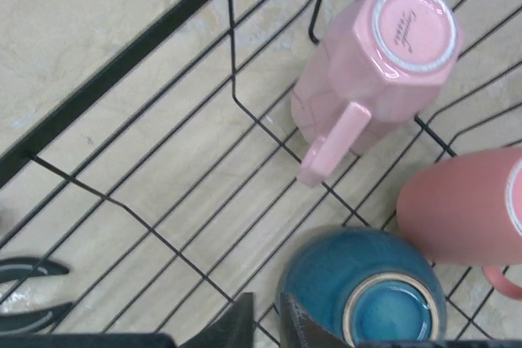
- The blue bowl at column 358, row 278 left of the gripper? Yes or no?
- no
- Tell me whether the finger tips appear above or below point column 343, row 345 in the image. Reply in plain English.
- In the image, the finger tips are above point column 343, row 345.
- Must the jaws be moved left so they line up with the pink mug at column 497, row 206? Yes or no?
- no
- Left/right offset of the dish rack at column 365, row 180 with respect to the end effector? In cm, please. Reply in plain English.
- Probably 8.6 cm to the right.
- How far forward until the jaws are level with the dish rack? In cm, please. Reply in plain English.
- 16.4 cm or so.
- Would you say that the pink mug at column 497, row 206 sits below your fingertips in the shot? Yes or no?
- No.
